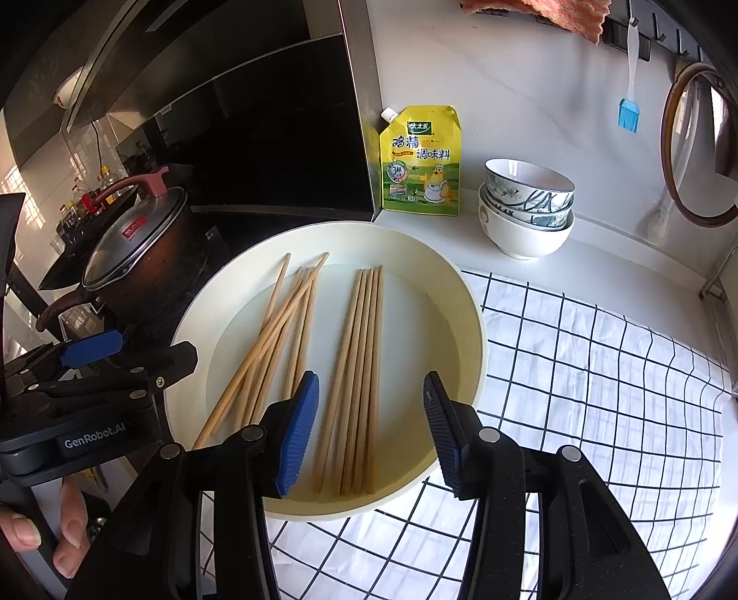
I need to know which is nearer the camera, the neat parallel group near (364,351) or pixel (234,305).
The neat parallel group near (364,351)

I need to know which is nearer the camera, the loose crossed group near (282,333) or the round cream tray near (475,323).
The round cream tray

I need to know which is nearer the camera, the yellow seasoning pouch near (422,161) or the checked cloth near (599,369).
The checked cloth

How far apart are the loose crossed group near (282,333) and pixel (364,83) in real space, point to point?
33.7 cm

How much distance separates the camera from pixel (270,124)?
35.1 cm

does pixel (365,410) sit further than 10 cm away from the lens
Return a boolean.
True

